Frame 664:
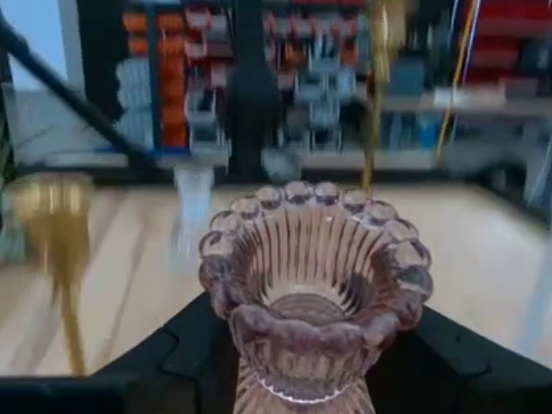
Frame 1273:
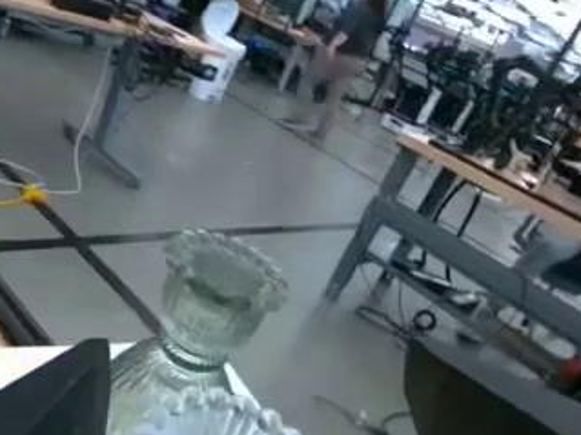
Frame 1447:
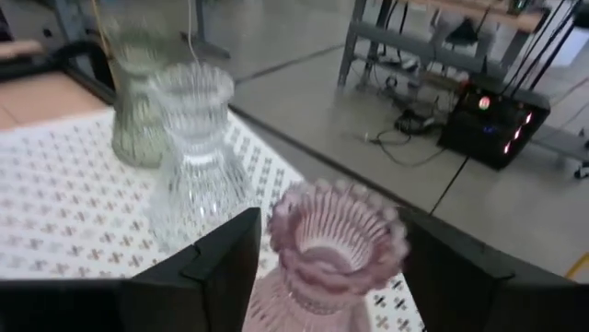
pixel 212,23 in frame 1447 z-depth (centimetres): 373.3
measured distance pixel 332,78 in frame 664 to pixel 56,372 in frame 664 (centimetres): 228.0
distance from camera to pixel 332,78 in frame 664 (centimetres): 236.8
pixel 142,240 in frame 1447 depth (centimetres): 18.1
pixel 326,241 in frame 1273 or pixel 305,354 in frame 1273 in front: pixel 305,354 in frame 1273
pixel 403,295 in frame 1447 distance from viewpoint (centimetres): 17.8
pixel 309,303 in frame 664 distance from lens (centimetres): 9.7
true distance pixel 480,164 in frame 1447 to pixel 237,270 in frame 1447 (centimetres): 232.7
